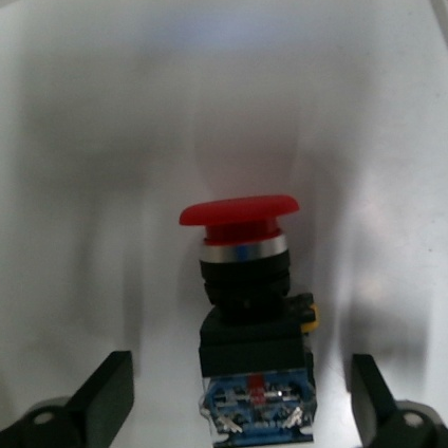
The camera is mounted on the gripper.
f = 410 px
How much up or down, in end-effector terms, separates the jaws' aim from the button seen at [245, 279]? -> Up 4.4 cm
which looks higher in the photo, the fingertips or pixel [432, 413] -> The fingertips
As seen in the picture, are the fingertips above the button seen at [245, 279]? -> No
